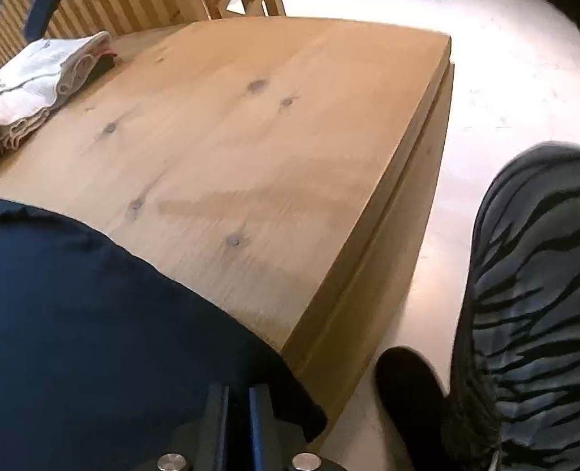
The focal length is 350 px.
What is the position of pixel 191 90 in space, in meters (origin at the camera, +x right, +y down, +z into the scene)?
(-0.081, -0.132, 0.279)

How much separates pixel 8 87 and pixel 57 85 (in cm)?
11.0

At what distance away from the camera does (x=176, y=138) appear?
23.2 cm

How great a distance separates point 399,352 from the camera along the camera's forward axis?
0.503 metres

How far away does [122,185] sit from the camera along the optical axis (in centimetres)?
21.1

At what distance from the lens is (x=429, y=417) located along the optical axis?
40.3 cm

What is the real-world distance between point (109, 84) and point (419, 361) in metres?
0.573

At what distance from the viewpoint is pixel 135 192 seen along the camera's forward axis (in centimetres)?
20.3

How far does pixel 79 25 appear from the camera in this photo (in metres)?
0.509

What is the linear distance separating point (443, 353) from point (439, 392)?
3.61 inches

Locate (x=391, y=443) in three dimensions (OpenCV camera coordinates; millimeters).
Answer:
(167, 304, 439)

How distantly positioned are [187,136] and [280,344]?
0.167 meters

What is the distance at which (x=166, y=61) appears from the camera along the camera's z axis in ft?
1.131

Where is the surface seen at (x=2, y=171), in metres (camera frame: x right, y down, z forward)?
(-0.314, -0.092, 0.286)

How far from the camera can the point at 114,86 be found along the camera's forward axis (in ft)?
1.094

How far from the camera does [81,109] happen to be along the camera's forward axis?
318 mm
